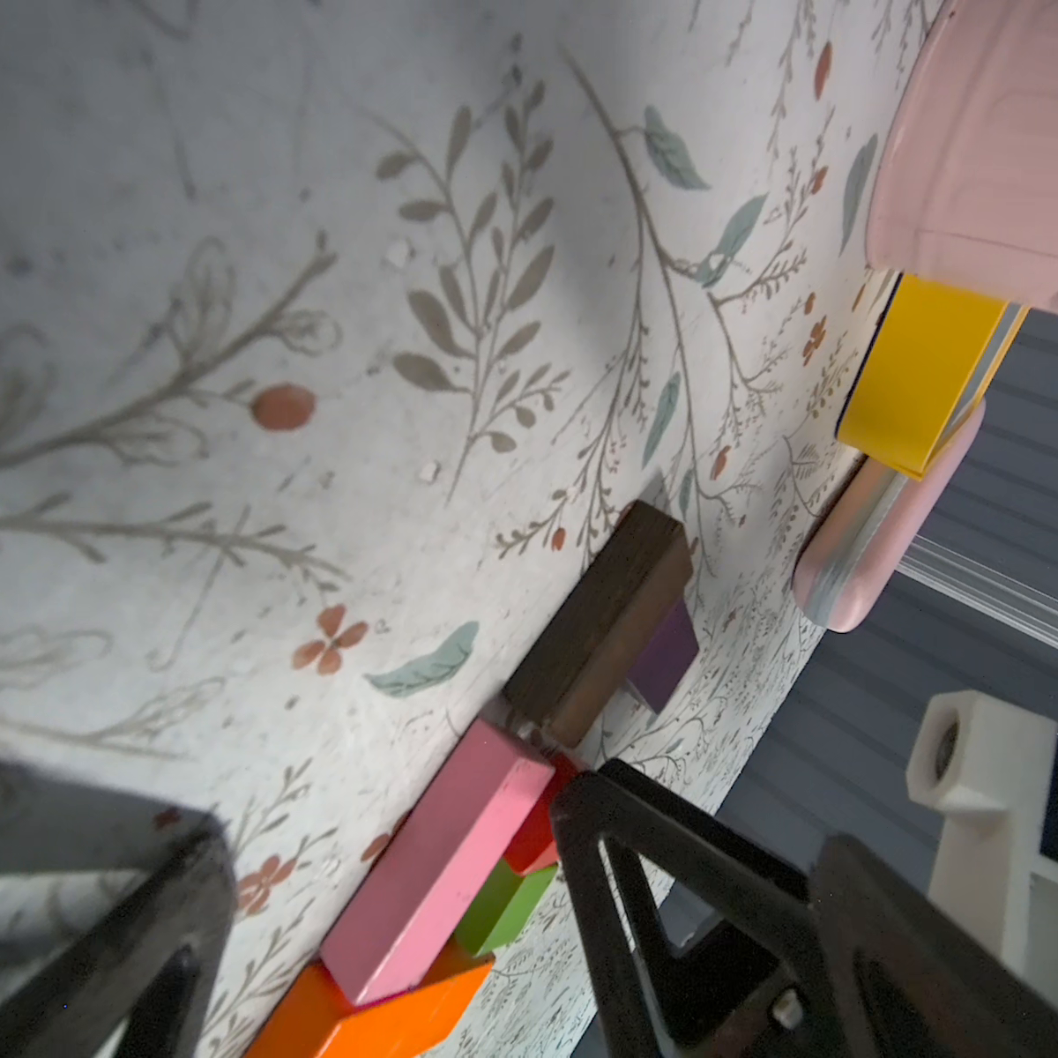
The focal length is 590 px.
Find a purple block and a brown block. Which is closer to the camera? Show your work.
Purple block: at (659, 670), depth: about 19.5 cm
Brown block: at (559, 689), depth: about 14.4 cm
Depths: 14.4 < 19.5
Closer to the camera: brown block
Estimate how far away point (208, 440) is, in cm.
6.7
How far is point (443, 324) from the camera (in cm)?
8.4
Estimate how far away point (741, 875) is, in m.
0.130
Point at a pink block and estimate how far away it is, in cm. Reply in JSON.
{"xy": [389, 935], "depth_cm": 13.2}
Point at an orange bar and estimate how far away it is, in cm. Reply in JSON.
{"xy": [318, 1026], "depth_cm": 12.8}
